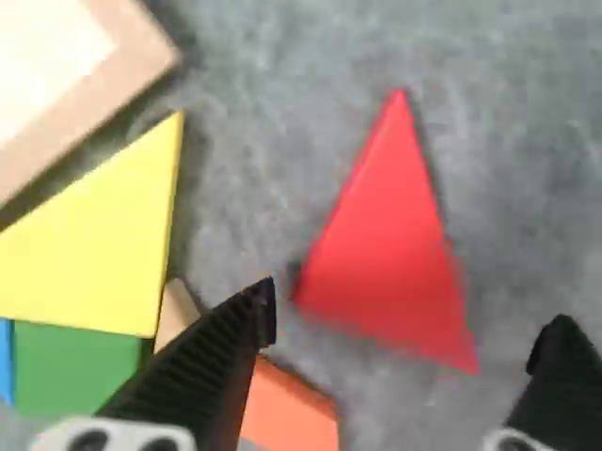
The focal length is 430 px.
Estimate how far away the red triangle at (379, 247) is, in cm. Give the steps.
Actual size ≈ 4.6 cm
Edges: (296, 271), (443, 229)
Apparent size = √((443 − 296)² + (271 − 229)²) = 153 px
Depth = focal length × actual size / apparent size = 430 × 4.6 / 153 = 12.9 cm
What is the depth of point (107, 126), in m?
0.114
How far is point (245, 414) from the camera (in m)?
0.148
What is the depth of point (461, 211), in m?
0.131
